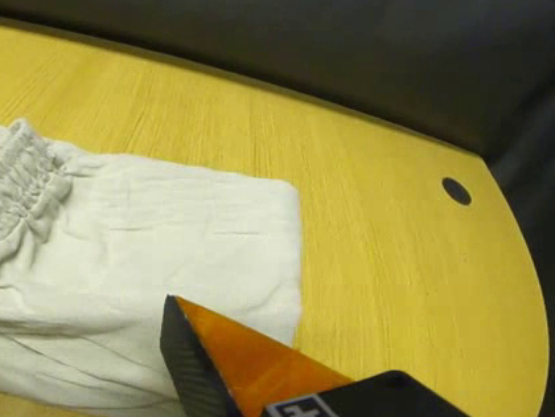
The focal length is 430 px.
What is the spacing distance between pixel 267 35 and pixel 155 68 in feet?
0.518

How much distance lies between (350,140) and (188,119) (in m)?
0.223

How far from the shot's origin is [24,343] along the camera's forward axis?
19.2 centimetres

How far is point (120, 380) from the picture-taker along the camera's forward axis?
19.7 centimetres

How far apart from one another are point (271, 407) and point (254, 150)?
376mm

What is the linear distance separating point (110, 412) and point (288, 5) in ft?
1.639

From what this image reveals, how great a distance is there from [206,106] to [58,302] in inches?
13.55

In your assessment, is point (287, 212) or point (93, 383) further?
point (287, 212)

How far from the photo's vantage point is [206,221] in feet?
0.992

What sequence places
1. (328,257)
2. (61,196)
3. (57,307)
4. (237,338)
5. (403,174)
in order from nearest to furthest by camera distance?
1. (237,338)
2. (57,307)
3. (61,196)
4. (328,257)
5. (403,174)

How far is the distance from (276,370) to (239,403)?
21 mm

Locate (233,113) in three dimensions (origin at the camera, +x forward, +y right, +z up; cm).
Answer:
(48.9, -5.0, 12.5)

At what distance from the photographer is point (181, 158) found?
393 millimetres

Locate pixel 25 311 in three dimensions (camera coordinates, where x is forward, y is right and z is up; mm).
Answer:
(182, -119, -65)

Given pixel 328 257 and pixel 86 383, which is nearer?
pixel 86 383

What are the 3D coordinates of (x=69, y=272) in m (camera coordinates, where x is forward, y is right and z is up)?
(0.235, -0.123, -0.048)

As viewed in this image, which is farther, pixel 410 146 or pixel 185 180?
pixel 410 146

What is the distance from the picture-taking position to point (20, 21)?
18.36 inches

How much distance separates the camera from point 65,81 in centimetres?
40.7

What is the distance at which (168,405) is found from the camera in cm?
21.4

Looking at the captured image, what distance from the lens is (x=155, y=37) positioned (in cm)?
49.6

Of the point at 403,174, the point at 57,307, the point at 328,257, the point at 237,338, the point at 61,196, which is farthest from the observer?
the point at 403,174

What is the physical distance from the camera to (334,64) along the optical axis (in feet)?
1.810
